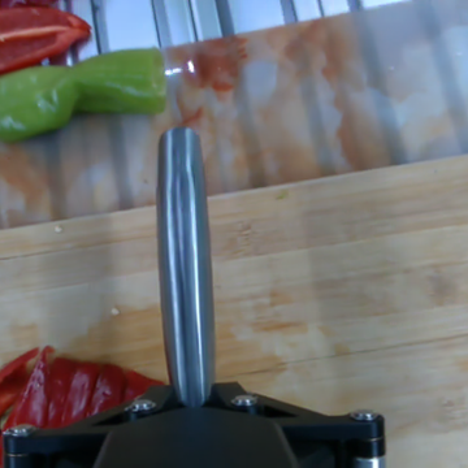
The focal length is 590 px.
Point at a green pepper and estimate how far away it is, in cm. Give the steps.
Pixel: (16, 105)
Edge pixels: (27, 68), (40, 133)
Apparent size = √((40 − 27)² + (133 − 68)²) = 66 px
True size ≈ 4.0 cm
Depth = focal length × true size ÷ apparent size = 590 × 4.0 ÷ 66 = 35.8 cm
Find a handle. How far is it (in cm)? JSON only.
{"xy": [186, 290], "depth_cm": 15.6}
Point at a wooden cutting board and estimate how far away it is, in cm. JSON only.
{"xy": [397, 274], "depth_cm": 30.6}
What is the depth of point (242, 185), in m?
0.34
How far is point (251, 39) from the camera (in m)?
0.37
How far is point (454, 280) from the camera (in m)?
0.30
